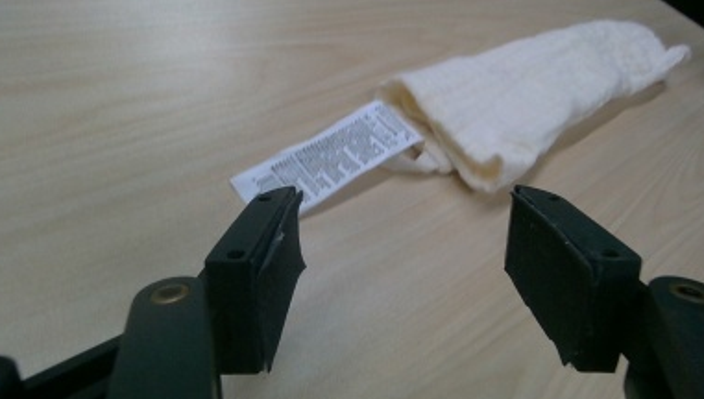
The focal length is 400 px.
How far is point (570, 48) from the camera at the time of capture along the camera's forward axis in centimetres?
27.2

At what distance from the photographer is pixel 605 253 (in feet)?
0.23

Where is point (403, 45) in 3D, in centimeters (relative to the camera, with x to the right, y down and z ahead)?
(3.4, -10.0, 25.5)

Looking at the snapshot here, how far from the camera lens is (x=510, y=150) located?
192mm

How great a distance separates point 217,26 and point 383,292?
0.17 m

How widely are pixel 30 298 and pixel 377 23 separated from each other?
0.23 meters

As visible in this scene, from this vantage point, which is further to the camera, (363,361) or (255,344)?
(363,361)

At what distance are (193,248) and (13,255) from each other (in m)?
0.05

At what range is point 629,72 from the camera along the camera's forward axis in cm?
29.6

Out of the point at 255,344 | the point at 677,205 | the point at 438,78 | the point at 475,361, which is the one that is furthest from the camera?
the point at 677,205

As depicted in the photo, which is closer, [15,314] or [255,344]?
[255,344]

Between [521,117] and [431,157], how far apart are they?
61mm

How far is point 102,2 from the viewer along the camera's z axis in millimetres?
201

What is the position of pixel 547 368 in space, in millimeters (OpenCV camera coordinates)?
(74, 64, 149)

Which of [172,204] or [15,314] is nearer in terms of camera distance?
[15,314]

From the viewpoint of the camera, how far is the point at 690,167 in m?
0.26

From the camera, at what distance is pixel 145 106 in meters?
0.17

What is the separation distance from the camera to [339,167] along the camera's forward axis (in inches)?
6.80

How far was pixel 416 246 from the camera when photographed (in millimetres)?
166

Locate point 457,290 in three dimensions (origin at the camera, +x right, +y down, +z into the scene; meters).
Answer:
(0.042, 0.036, 0.159)

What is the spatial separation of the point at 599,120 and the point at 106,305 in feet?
0.97

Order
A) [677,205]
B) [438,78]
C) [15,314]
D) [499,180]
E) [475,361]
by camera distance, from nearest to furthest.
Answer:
[15,314]
[475,361]
[499,180]
[438,78]
[677,205]

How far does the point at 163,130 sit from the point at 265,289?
0.393 ft
